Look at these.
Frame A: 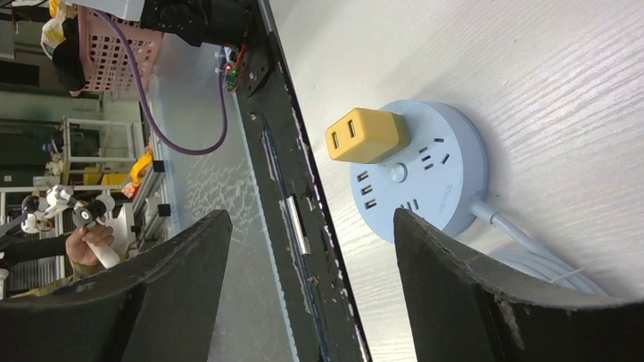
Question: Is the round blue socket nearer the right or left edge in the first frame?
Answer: Right

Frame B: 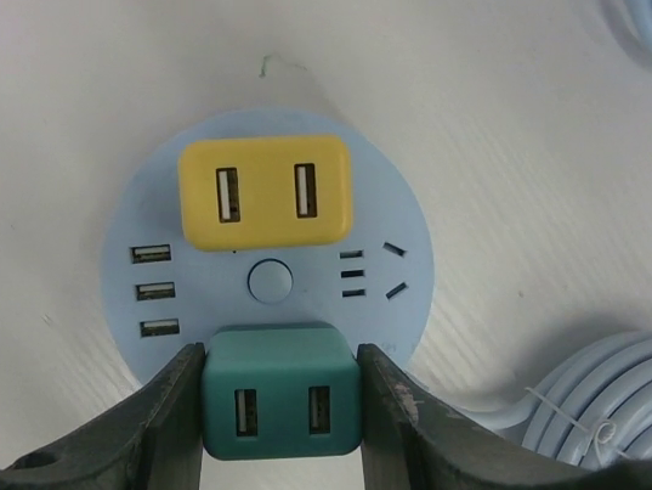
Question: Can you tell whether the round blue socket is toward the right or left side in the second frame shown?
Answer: Left

